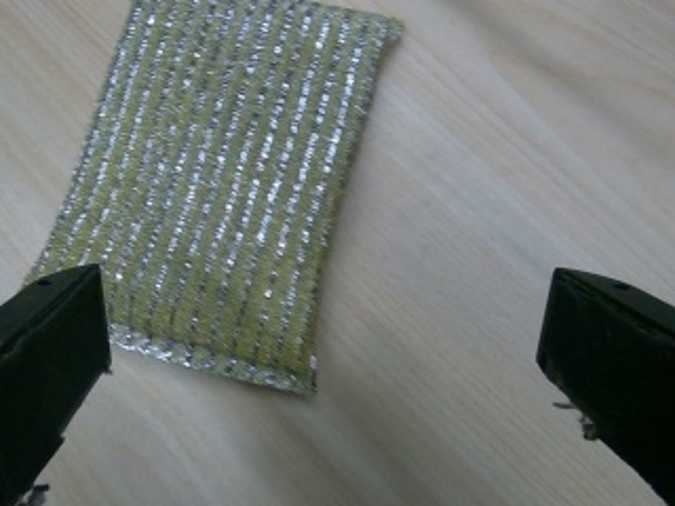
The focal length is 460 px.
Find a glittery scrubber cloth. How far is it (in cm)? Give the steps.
Position in the image: (201, 205)
Edges: (87, 143), (337, 204)
Apparent span = √((337 - 87)² + (204 - 143)²) = 257 px
Physical span ≈ 9.0 cm
Depth = focal length × physical span / apparent span = 460 × 9.0 / 257 = 16.1 cm
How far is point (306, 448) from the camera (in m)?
0.136
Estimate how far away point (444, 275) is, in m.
0.143
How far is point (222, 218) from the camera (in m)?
0.151
